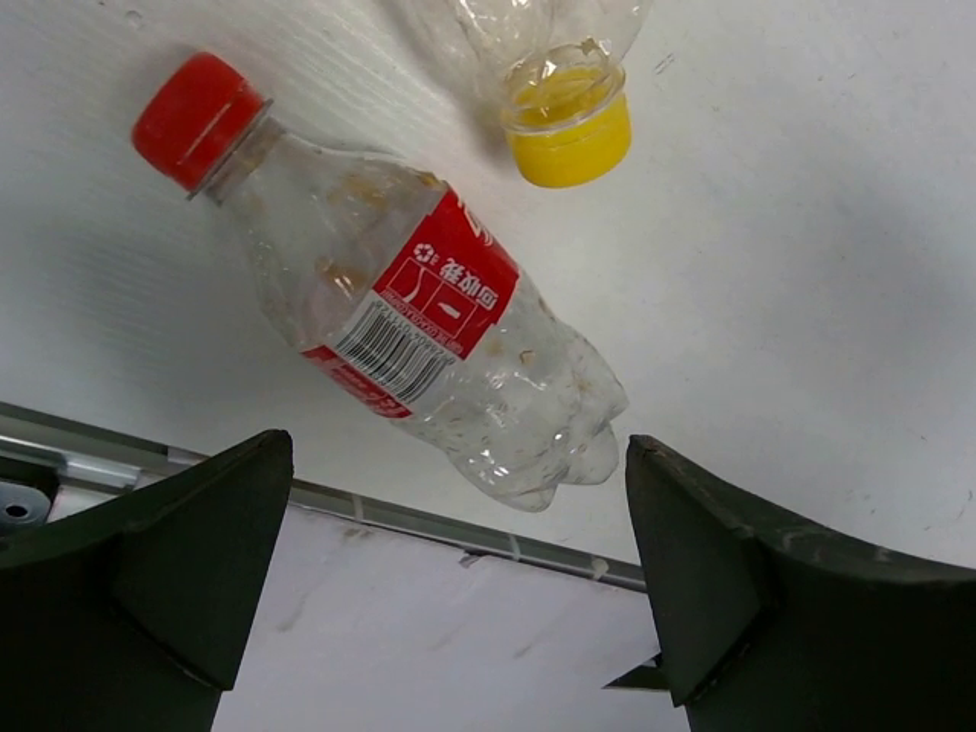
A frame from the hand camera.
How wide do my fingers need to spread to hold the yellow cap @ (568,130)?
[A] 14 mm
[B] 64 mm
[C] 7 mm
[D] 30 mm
[D]
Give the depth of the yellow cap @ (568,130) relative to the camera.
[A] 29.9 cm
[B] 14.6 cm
[B]
